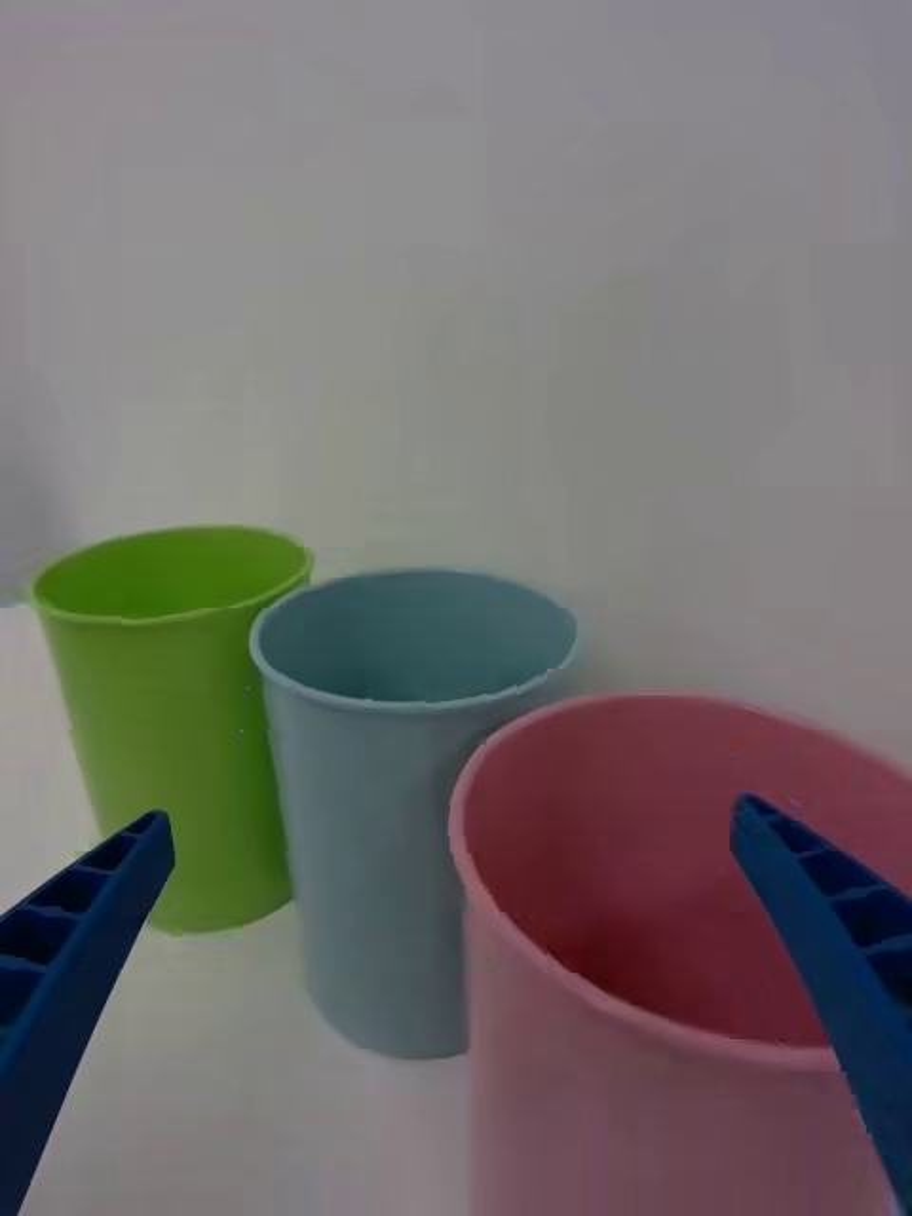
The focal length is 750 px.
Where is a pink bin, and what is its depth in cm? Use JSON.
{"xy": [626, 1007], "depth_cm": 17.6}
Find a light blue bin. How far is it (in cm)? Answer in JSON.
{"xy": [371, 711], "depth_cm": 30.6}
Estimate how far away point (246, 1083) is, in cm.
38.6
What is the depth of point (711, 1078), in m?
0.17
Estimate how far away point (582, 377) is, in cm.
39.1
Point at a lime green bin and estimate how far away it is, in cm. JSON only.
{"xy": [156, 673], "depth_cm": 39.7}
